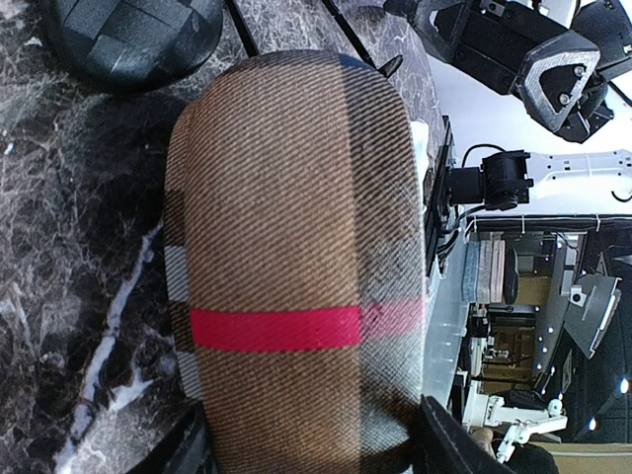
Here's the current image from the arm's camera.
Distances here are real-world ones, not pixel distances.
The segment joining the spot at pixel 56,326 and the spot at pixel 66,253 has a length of 23 millimetres.
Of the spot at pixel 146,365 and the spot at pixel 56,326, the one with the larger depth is the spot at pixel 146,365.
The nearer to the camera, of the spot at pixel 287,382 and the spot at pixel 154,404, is the spot at pixel 287,382.
